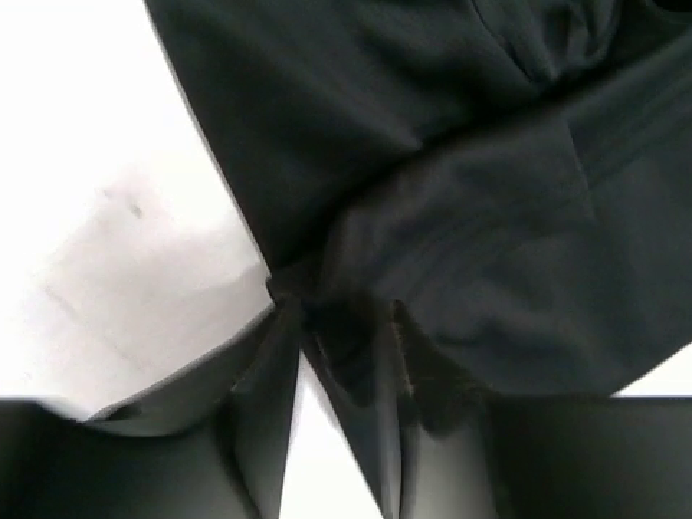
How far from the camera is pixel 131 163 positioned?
0.148m

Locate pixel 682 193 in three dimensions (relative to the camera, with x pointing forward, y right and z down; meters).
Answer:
(0.231, 0.141, -0.028)

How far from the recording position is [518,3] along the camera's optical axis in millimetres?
164

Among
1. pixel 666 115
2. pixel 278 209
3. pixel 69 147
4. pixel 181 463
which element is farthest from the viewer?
pixel 666 115

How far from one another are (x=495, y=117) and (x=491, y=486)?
162 mm

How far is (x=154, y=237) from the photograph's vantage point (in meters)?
0.158

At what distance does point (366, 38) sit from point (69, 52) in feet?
0.245

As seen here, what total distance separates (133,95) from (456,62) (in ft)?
0.299

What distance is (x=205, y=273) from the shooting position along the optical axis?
0.551 feet

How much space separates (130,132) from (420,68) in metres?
0.082

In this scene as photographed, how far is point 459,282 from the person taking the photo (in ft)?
0.656

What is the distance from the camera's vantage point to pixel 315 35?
0.484ft

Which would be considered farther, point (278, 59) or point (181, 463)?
point (278, 59)

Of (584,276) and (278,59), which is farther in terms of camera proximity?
(584,276)

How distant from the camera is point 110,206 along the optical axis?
0.150m

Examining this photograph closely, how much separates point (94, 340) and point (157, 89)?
73mm

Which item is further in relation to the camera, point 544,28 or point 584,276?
point 584,276

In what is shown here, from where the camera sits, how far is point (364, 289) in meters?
0.178

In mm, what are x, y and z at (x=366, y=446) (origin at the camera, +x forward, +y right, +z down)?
(214, 8, 70)

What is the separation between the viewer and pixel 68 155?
14.1 cm

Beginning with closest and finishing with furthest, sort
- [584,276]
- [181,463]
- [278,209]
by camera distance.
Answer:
[181,463], [278,209], [584,276]

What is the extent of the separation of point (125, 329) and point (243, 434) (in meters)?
0.098

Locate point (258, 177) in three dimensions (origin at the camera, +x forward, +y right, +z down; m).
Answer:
(0.161, -0.025, -0.023)
